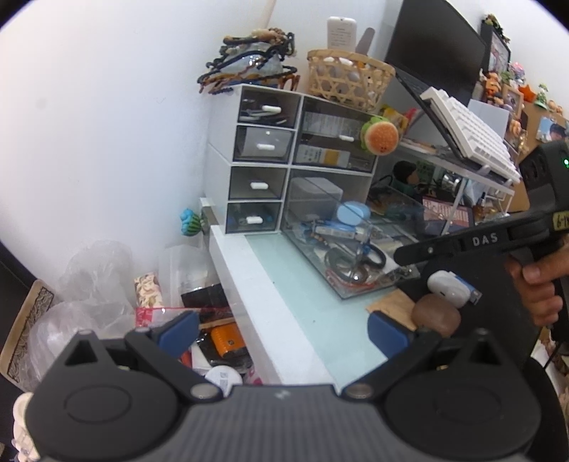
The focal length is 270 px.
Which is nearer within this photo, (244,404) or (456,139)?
(244,404)

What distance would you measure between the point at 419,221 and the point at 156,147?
45.5cm

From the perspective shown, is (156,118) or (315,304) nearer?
(315,304)

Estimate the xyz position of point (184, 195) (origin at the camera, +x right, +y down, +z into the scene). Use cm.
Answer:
(-16.6, -9.3, 41.7)

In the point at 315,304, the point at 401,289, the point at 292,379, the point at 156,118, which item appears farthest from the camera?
the point at 156,118

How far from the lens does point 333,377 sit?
0.175 meters

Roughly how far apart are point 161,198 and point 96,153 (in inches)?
5.59

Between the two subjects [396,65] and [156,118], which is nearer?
[156,118]

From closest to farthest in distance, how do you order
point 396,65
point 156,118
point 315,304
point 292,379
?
point 292,379 → point 315,304 → point 156,118 → point 396,65

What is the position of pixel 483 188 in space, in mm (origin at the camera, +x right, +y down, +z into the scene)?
(562, -175, 565)

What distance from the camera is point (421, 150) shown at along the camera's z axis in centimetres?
35.3

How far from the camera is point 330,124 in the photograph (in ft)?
0.998

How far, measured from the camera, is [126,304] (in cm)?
33.8

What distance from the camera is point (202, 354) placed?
36.9cm

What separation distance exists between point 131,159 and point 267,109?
24.5cm

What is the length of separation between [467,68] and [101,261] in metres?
0.901

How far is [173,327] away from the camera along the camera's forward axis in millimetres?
104

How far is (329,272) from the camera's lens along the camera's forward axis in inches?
10.46

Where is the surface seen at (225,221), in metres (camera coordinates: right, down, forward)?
(-0.069, -0.036, 0.312)

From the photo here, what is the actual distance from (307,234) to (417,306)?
14.4 cm

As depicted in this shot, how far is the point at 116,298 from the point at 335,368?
325mm

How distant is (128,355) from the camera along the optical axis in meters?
0.078

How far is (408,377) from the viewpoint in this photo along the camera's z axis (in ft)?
0.210
